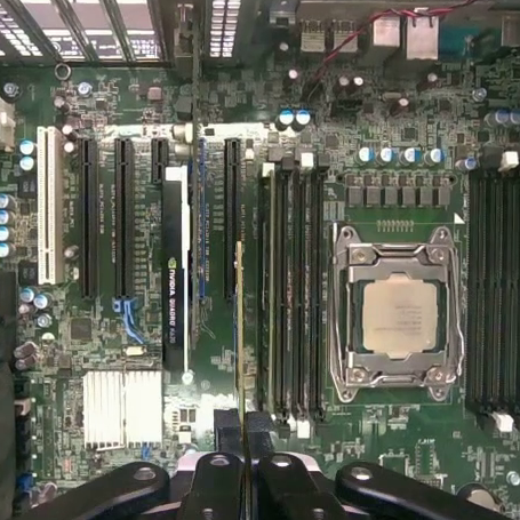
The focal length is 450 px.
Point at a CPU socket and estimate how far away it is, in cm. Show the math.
Pixel: (397, 318)
Endpoints: (396, 244), (396, 386)
Size in pixels = 386 - 244 = 142 px
Actual size ≈ 8.3 cm
Distance from the camera = focal length * actual size / size in pixels = 450 * 8.3 / 142 = 26.3 cm
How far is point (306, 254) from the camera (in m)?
0.261
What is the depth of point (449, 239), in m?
0.263
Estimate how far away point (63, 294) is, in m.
0.260
